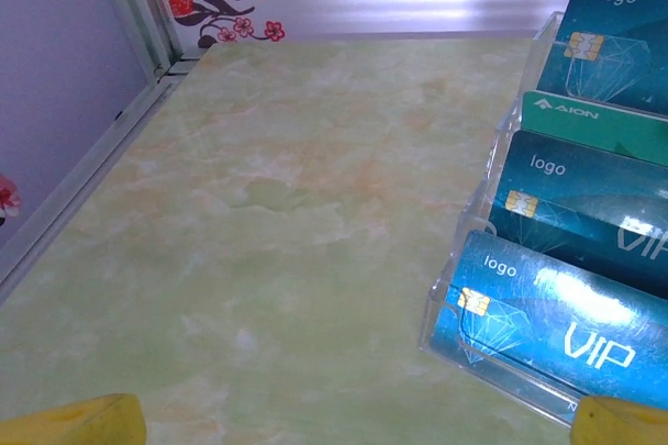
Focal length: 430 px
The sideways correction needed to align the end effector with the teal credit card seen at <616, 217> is 8.7 cm right.
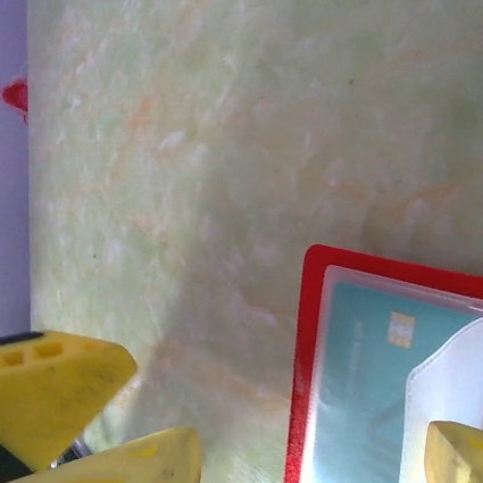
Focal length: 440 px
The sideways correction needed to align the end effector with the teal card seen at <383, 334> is 2.5 cm right.
